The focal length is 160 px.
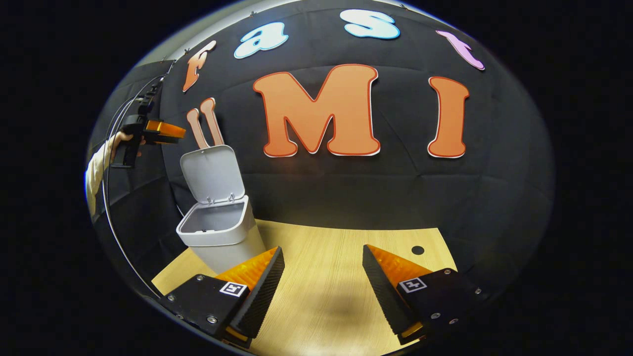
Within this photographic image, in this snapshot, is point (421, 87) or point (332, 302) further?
point (332, 302)

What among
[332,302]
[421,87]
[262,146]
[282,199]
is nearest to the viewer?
[421,87]

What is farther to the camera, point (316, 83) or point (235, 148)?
point (235, 148)

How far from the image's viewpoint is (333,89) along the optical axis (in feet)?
1.420

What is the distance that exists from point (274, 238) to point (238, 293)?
0.851m

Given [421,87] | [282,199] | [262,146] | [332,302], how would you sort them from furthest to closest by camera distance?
[282,199] → [262,146] → [332,302] → [421,87]

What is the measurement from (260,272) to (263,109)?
0.588 m

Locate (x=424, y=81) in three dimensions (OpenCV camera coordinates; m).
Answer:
(0.359, -0.380, 0.337)

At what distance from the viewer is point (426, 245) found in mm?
608

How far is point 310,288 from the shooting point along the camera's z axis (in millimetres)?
507

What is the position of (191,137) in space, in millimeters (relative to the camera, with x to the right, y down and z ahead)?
(-702, -282, 657)

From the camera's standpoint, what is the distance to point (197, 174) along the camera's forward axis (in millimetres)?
462

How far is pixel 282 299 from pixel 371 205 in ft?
1.928

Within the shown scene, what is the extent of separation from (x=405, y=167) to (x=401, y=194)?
0.135 metres

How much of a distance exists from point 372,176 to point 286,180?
35.7 centimetres

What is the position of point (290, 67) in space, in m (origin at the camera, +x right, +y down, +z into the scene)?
(-0.093, -0.442, 0.408)

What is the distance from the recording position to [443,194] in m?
0.547

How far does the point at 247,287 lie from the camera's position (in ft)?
0.238

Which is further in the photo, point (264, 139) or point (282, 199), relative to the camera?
point (282, 199)

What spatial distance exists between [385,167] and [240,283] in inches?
22.82

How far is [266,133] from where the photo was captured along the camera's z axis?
22.52 inches

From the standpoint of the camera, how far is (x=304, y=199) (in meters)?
0.714

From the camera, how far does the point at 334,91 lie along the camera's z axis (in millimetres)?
436
